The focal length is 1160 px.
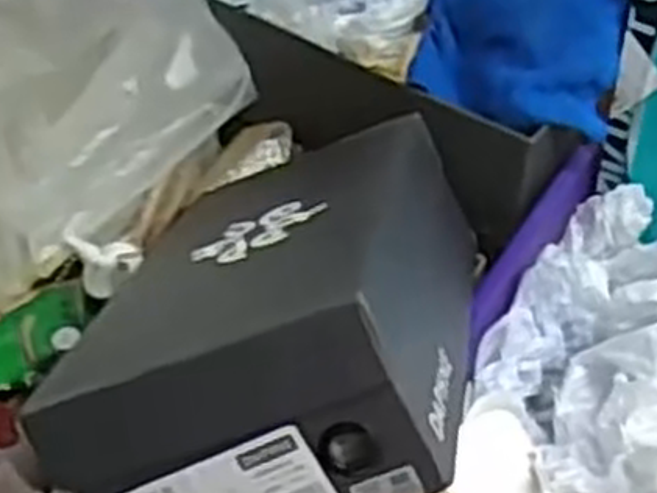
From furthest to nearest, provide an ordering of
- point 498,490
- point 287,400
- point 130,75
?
point 130,75 > point 498,490 > point 287,400

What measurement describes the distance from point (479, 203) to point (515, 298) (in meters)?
0.087

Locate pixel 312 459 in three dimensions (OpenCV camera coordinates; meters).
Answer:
(-0.006, 0.092, 0.505)

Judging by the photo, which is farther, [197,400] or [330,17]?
[330,17]

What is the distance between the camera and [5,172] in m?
0.696

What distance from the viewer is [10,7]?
2.187ft

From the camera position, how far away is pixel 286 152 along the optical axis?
0.824m

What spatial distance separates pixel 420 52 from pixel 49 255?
27.2 cm

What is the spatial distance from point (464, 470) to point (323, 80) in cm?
28.7

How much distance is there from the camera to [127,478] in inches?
20.20

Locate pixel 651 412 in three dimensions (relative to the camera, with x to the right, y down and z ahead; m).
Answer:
(0.176, 0.091, 0.619)

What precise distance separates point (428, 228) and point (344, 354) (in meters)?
0.174

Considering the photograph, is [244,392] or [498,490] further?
[498,490]

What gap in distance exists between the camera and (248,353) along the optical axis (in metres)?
0.493

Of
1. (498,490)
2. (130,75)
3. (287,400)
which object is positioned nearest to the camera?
(287,400)

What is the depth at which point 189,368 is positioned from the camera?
1.622ft

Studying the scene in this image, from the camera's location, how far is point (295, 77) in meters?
0.801

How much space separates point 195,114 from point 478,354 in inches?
9.37

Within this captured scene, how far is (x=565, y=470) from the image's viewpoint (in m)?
0.621

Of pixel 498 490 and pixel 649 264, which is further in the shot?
pixel 649 264

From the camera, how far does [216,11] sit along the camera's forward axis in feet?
2.660

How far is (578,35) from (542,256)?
0.145 m

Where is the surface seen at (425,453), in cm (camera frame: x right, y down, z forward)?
(4.1, 8.9, 49.7)
